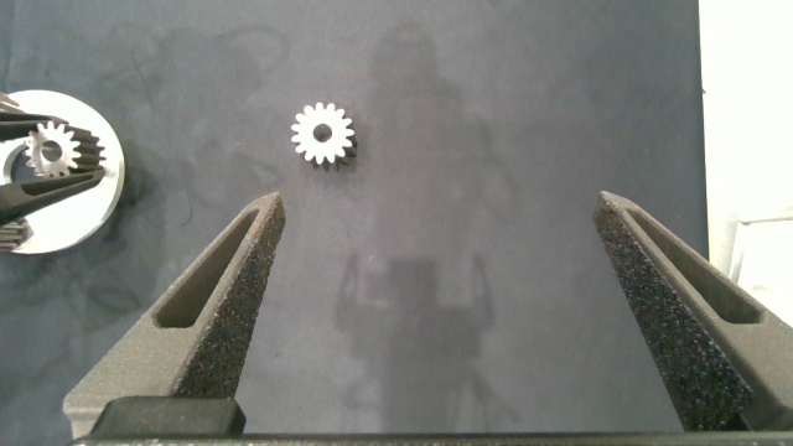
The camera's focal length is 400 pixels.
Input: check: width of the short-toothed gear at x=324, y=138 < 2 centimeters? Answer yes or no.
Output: No
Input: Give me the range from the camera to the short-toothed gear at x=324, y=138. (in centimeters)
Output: 34.0 centimeters
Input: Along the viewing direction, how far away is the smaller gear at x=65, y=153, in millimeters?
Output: 297 millimeters
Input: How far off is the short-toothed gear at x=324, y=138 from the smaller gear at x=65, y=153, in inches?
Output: 7.5 inches
